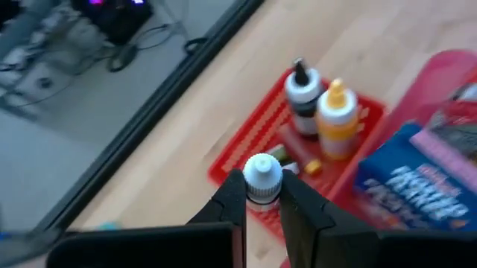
the white cap at (262, 168) observed depth: 0.088 m
estimated 3D distance, the white cap at (262, 168) to the yellow squeeze bottle at (337, 111): 0.119 m
breadth of the white cap at (262, 168): 0.014 m
